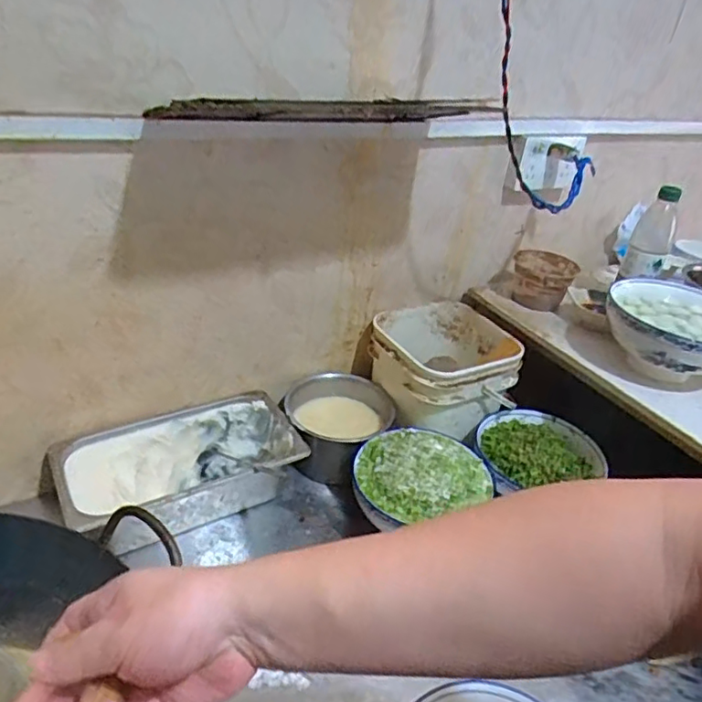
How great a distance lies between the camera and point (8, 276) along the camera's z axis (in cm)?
68.1

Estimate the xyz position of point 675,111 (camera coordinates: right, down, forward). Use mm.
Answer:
(643, -476, 1161)

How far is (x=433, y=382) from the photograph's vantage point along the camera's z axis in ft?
2.880

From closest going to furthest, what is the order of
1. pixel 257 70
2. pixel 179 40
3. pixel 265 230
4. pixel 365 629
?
pixel 365 629
pixel 179 40
pixel 257 70
pixel 265 230

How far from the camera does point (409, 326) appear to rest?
1.076 m

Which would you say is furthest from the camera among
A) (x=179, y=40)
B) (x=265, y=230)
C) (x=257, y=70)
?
(x=265, y=230)

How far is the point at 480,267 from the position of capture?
1.142m

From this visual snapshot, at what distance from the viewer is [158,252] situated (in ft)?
2.512

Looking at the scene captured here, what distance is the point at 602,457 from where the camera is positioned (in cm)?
93.7

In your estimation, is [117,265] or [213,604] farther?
[117,265]

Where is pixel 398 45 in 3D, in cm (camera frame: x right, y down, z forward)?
(6.3, -41.1, 78.8)

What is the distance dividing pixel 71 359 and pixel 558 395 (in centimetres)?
73.3

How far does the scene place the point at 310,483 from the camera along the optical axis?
0.934 meters

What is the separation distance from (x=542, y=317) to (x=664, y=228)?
25.5cm

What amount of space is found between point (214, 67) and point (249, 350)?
0.405 m

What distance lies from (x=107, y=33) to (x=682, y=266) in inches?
38.30

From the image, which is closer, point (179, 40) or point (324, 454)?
point (179, 40)

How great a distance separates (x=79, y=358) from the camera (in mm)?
783

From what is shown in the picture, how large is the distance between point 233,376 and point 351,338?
220mm

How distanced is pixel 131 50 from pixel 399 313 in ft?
1.918

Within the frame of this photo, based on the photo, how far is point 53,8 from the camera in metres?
0.572

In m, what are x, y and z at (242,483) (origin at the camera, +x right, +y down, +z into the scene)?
(-0.151, 0.185, 0.815)
